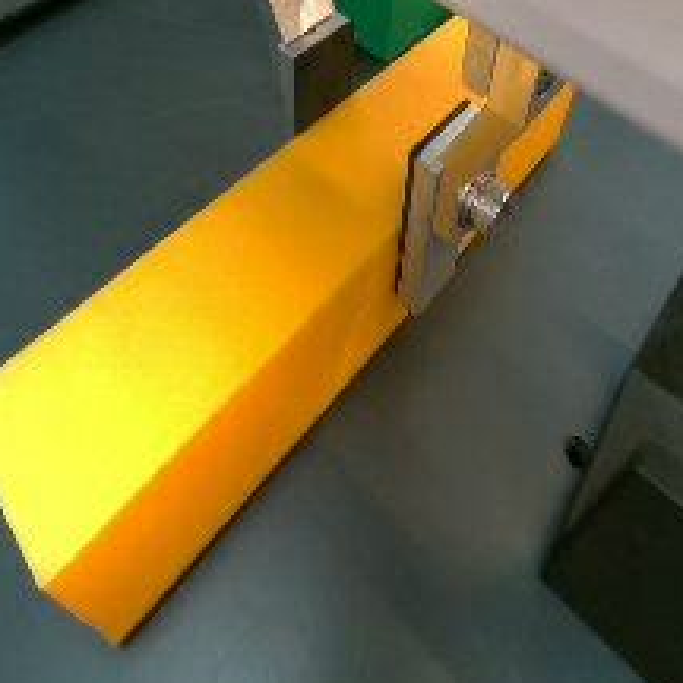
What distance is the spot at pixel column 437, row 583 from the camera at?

roughly 124 millimetres

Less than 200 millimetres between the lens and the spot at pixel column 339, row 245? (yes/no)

yes

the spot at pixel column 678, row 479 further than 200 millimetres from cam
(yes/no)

no

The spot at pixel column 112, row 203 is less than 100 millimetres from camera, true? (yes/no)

no

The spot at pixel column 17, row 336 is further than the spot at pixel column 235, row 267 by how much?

roughly 39 millimetres

